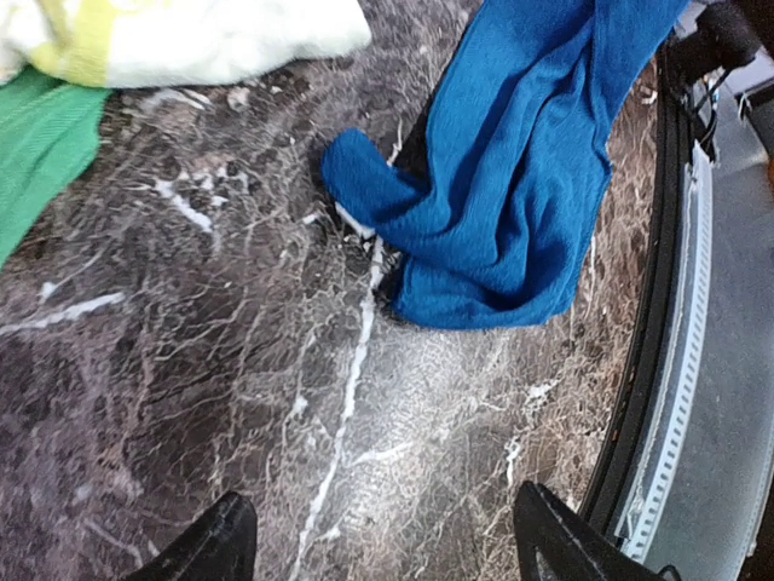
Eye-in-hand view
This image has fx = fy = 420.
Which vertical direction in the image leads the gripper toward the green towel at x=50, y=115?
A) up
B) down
A
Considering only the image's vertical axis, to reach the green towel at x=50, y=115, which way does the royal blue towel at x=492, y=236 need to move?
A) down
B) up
B
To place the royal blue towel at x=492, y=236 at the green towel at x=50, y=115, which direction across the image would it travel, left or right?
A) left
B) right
A
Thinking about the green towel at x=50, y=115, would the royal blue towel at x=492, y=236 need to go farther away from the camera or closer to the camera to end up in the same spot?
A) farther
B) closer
B
